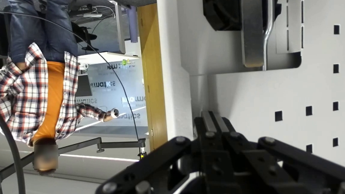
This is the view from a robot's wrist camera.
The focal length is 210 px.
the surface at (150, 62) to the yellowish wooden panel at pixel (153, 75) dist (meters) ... 0.22
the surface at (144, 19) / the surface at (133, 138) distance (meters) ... 2.06
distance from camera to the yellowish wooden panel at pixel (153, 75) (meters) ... 3.21
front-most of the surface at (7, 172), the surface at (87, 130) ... surface at (7, 172)
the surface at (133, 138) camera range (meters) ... 3.76
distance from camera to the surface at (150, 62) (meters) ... 3.21
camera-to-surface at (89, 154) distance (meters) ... 4.13
